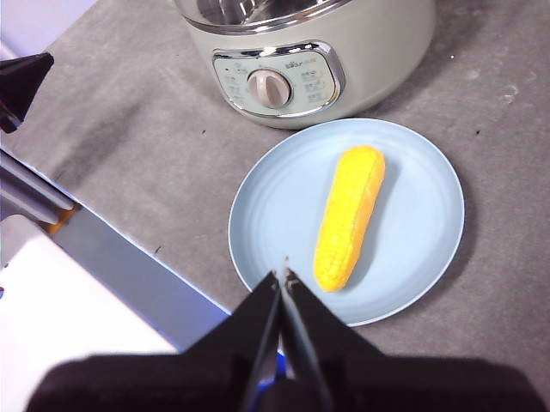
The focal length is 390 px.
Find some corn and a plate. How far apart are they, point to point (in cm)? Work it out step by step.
Corn: pixel (357, 179), depth ≈ 32.2 cm
Plate: pixel (411, 240), depth ≈ 31.8 cm
Offset across the image ≈ 6.6 cm
Depth offset = 32.2 - 31.8 = 0.4 cm
Distance = √(offset across the image² + depth offset²) = √(6.6² + 0.4²) = 6.6 cm
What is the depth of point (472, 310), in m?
0.281
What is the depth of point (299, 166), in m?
0.394
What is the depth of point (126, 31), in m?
0.670
